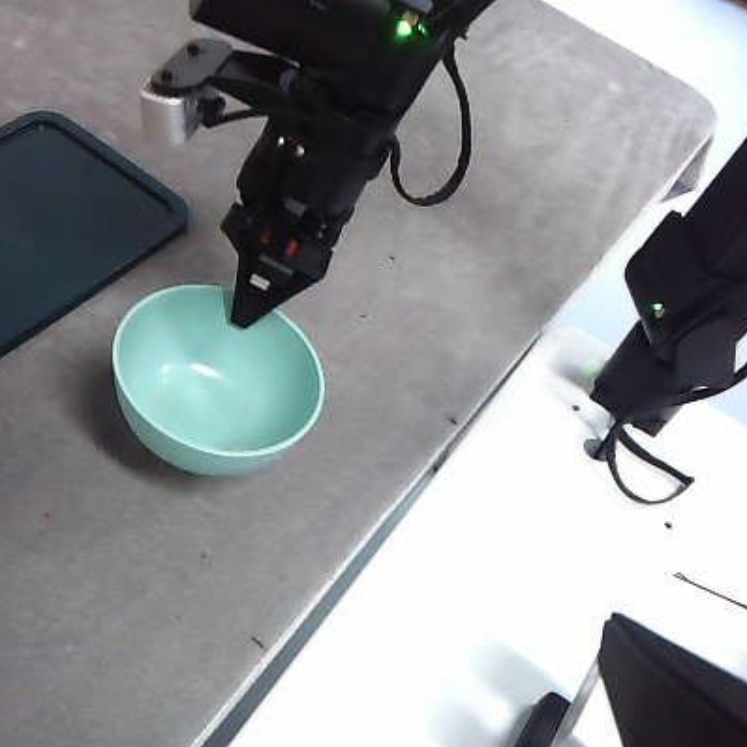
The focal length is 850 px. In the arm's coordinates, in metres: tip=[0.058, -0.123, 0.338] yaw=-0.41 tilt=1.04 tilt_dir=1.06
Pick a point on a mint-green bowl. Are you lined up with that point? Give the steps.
Mint-green bowl: pixel (218, 396)
Spot straight below the gripper: below the image
Gap right in the image ≈ 0.003 m
Gap up in the image ≈ 0.309 m
Image right, in the arm's axes = (cos(yaw), sin(yaw)) = (cos(-0.41), sin(-0.41)) = (0.917, -0.399)
Image up, in the arm's axes = (-sin(yaw), cos(yaw)) = (0.399, 0.917)
Move = gap right × image right + gap up × image up = 0.003 × (0.917, -0.399) + 0.309 × (0.399, 0.917) = (0.126, 0.282) m
New position = tip + move = (0.058, -0.123) + (0.126, 0.282) = (0.184, 0.159) m
Length of the move = √(0.126² + 0.282²) = 0.309 m
Lined up (within 0.02 m)? 0.309 ≥ 0.02, so no
